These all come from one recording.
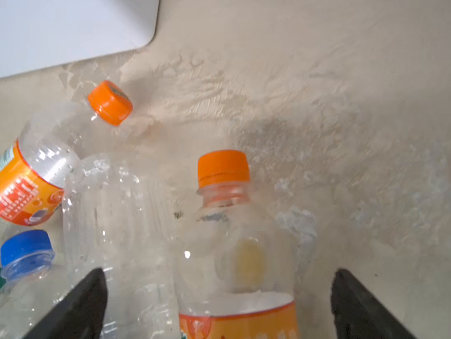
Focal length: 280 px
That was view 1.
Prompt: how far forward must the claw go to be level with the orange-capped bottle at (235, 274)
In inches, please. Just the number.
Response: 1.1

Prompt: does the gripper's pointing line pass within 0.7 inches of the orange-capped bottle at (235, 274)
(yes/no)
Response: no

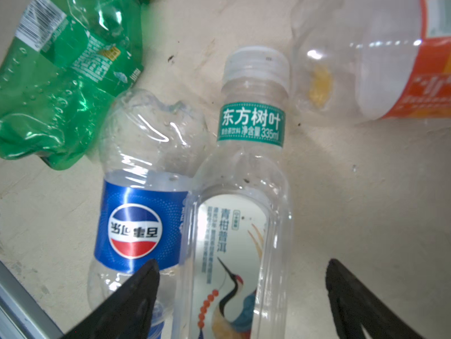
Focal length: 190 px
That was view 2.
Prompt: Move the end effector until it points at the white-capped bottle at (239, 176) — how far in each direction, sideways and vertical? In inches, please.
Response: left 0.0; up 1.7

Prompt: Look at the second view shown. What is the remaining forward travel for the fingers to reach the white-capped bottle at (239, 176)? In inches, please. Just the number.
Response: 0.8

